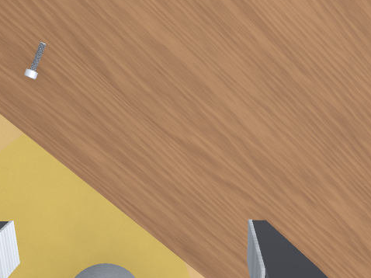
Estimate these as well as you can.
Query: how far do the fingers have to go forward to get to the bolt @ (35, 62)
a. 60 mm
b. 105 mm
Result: b. 105 mm
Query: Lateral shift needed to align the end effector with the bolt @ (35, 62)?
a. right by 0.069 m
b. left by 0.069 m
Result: b. left by 0.069 m
